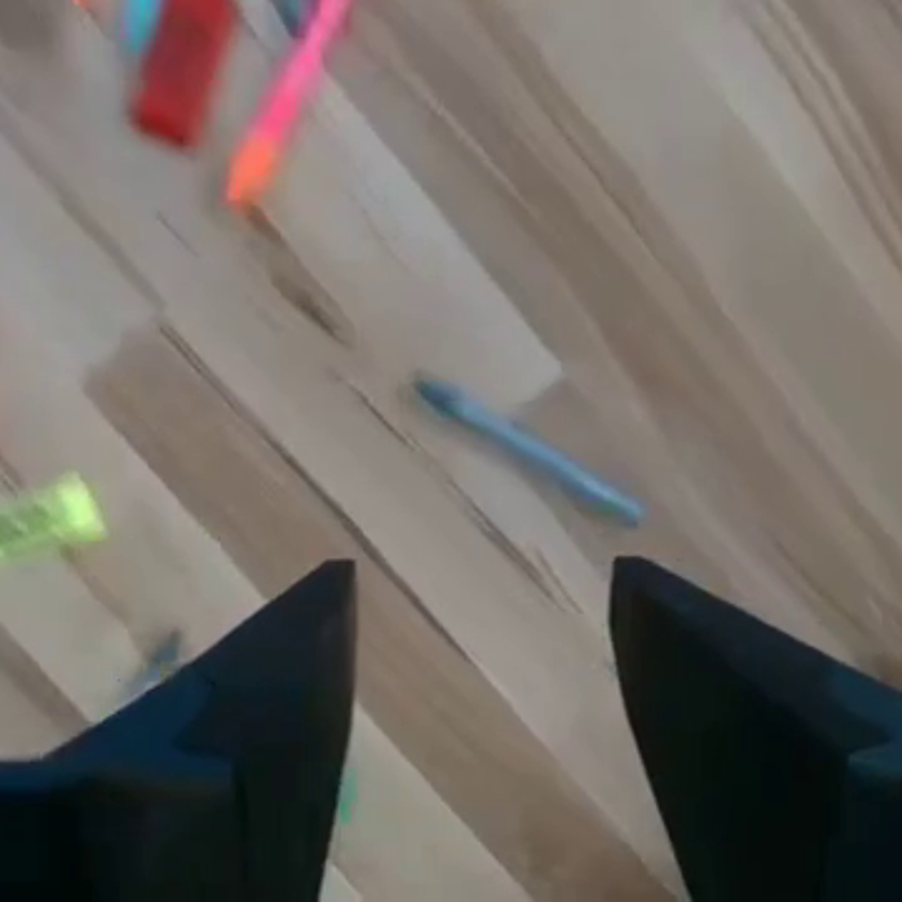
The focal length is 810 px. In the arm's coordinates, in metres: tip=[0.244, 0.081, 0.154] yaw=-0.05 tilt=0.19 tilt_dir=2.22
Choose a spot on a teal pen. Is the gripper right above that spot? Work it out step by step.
Teal pen: at (447, 399)
Spot straight below the gripper: (511, 404)
Error right in the image ≈ -0.022 m
Error up in the image ≈ 0.001 m
Image right, in the arm's axes = (cos(yaw), sin(yaw)) = (cos(-0.05), sin(-0.05)) = (0.999, -0.050)
Image up, in the arm's axes = (-sin(yaw), cos(yaw)) = (0.050, 0.999)
Move = error right × image right + error up × image up = -0.022 × (0.999, -0.050) + 0.001 × (0.050, 0.999) = (-0.022, 0.002) m
Target = tip + move = (0.244, 0.081) + (-0.022, 0.002) = (0.222, 0.083) m
Length of the move = √((-0.022)² + 0.002²) = 0.022 m
Lined up (within 0.02 m)? 0.022 ≥ 0.02, so no
